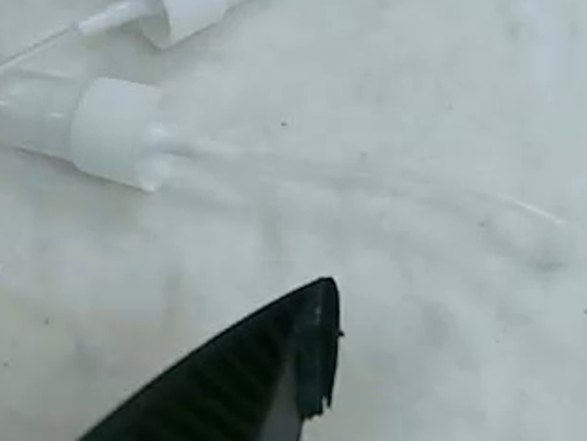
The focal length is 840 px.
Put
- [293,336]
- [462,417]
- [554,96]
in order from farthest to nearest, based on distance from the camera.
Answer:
1. [554,96]
2. [462,417]
3. [293,336]

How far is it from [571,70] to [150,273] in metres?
0.116

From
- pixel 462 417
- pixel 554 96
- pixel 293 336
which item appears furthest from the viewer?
pixel 554 96

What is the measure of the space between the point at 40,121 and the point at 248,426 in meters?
0.117

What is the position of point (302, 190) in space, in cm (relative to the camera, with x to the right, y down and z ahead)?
(0.2, -0.7, 20.1)

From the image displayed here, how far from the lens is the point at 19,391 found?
18.5 cm

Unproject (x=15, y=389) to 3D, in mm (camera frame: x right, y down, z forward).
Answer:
(-57, 34, 185)

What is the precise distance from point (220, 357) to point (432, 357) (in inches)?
3.07

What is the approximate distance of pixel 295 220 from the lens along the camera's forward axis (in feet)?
0.650

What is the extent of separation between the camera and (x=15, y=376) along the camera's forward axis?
0.611 ft

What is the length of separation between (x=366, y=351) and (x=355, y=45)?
0.082m

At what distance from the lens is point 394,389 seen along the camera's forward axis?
0.587 feet

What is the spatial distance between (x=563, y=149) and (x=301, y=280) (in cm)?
7.2

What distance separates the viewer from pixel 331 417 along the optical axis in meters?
0.178

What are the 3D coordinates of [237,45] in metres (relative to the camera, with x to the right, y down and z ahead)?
(-0.015, -0.045, 0.221)

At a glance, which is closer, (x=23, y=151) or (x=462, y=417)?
(x=462, y=417)

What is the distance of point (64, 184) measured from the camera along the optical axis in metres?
0.206

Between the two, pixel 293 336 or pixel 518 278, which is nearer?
pixel 293 336

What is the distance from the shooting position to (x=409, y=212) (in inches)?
7.76

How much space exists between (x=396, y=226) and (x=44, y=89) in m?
0.087

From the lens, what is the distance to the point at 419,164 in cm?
20.3

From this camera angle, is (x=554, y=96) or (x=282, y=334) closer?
(x=282, y=334)

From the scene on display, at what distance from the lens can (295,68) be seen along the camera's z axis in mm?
217
